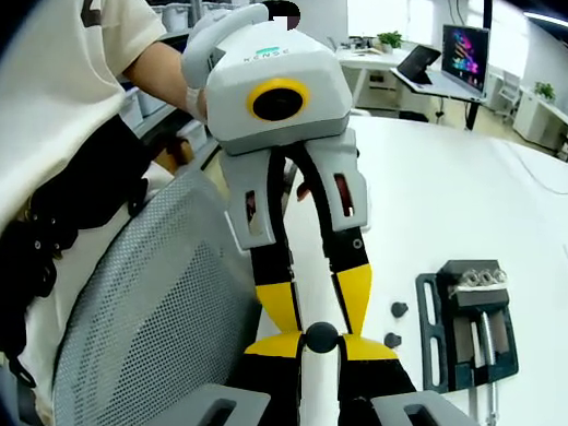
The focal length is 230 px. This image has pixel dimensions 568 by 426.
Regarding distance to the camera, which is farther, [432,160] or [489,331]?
[432,160]

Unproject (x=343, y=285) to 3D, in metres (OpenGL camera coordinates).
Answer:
(0.032, -0.040, -0.120)

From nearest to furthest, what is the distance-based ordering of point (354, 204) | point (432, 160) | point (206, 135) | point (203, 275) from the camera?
point (354, 204) → point (203, 275) → point (432, 160) → point (206, 135)

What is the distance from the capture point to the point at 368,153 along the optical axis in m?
0.447

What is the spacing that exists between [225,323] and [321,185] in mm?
203

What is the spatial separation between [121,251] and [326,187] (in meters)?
0.181

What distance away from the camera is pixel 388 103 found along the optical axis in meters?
2.666

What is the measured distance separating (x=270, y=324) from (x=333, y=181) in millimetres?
183

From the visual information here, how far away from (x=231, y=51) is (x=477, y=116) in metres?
3.983

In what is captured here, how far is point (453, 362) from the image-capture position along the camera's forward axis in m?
0.146

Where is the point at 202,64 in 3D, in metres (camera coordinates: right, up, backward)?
(-0.042, 0.072, -0.092)

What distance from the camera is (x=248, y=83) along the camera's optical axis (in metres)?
0.082

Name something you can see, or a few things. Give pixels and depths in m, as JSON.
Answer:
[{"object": "vise", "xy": [464, 322], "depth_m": 0.166}, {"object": "stopper", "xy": [319, 335], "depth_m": 0.109}]

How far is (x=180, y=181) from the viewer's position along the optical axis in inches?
8.71

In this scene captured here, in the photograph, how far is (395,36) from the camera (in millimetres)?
2047

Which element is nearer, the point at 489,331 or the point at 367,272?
the point at 367,272

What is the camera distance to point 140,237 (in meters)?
0.185

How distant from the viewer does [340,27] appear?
2.901 metres
